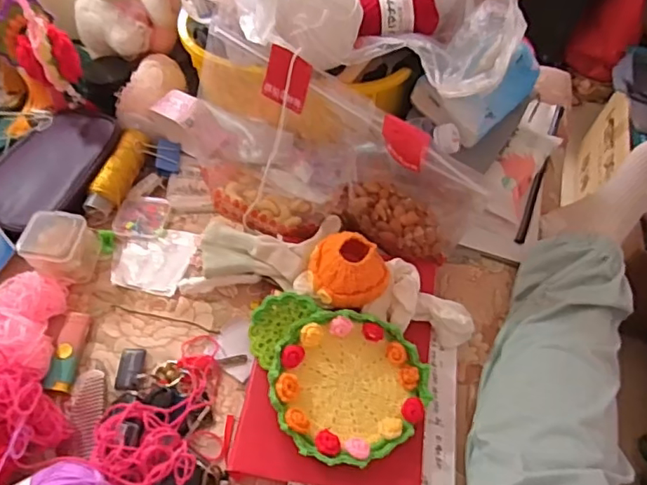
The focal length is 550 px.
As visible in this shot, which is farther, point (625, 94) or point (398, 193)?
point (625, 94)

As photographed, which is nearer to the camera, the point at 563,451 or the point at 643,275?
the point at 563,451

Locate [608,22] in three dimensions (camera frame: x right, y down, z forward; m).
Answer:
(0.768, -0.595, 1.484)

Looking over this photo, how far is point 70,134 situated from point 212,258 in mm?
254

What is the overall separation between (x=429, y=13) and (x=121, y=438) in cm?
51.2

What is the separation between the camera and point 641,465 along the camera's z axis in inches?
43.07

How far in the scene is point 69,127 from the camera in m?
0.674

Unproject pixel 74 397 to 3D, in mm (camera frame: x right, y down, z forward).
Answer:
(-242, 151, 535)

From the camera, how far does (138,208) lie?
644 millimetres

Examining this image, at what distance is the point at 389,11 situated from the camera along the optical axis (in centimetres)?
54.9

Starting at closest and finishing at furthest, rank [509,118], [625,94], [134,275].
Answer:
[134,275] → [509,118] → [625,94]

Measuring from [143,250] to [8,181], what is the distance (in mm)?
175

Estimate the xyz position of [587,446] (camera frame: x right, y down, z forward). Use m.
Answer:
(0.225, 0.174, 0.469)

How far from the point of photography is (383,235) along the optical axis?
24.40 inches

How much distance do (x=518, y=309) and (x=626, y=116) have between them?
0.838 m

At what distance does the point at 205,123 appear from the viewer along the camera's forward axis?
675 mm

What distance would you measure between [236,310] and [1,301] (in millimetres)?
230

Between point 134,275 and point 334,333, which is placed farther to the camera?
point 134,275

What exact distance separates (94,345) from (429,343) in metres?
0.349

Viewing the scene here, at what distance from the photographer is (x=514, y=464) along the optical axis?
18.36 inches

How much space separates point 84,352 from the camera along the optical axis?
0.561 metres

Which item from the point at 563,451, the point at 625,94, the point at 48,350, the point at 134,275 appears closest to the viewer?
the point at 563,451

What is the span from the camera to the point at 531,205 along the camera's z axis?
2.304 feet
